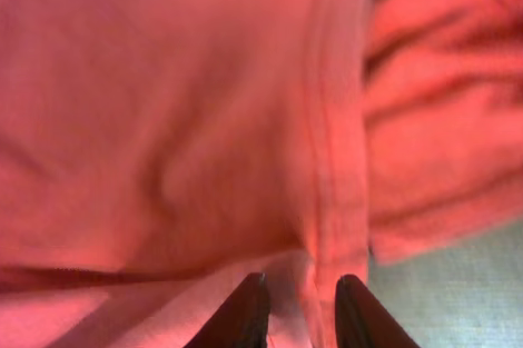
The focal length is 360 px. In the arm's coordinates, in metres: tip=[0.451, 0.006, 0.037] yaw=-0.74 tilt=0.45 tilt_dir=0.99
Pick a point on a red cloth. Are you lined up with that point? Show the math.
Red cloth: at (186, 151)
Going straight down, the gripper lands at: (308, 256)
Gap right in the image ≈ -0.047 m
Gap up in the image ≈ 0.038 m
Image right, in the arm's axes = (cos(yaw), sin(yaw)) = (cos(-0.74), sin(-0.74)) = (0.738, -0.674)
Image up, in the arm's axes = (-sin(yaw), cos(yaw)) = (0.674, 0.738)
Move = gap right × image right + gap up × image up = -0.047 × (0.738, -0.674) + 0.038 × (0.674, 0.738) = (-0.009, 0.060) m
New position = tip + move = (0.451, 0.006) + (-0.009, 0.060) = (0.442, 0.066) m
Length of the move = √((-0.009)² + 0.060²) = 0.061 m
Lined up (within 0.02 m)? 0.061 ≥ 0.02, so no
